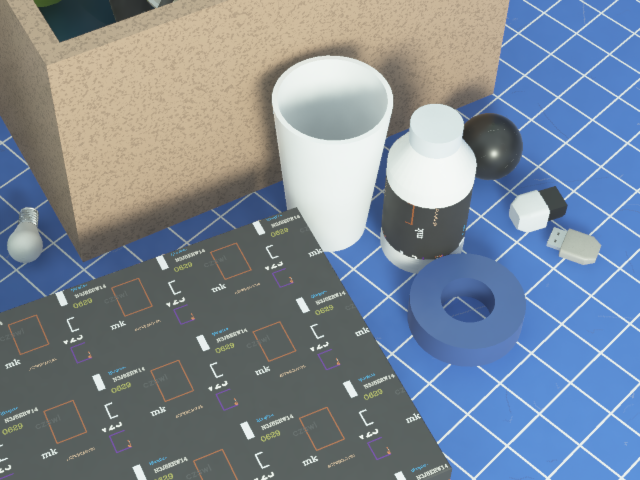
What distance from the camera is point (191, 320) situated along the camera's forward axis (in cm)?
77.3

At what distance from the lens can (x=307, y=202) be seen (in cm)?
83.0

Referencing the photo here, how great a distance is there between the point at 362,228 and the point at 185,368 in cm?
17.0

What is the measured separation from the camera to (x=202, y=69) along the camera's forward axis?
789 millimetres

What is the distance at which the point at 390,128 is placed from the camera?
3.030 ft

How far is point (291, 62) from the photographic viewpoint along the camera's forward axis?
82.4 cm

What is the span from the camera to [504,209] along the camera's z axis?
89.4 cm

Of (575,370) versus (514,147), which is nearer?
(575,370)

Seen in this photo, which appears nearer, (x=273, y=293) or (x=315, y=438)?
(x=315, y=438)

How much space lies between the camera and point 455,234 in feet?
2.757

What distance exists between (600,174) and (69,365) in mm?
370

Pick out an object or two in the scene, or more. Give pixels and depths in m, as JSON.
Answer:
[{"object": "bottle", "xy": [427, 190], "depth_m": 0.801}, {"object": "bulb", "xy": [26, 237], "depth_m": 0.846}]

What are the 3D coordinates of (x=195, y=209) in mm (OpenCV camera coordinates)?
(-78, -19, 880)

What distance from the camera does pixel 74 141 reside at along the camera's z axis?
2.555 feet

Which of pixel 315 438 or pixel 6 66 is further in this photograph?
pixel 6 66

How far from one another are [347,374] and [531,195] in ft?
0.645

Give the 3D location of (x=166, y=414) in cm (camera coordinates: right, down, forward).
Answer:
(-8.0, 9.1, 73.7)

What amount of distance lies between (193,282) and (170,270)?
0.016 metres
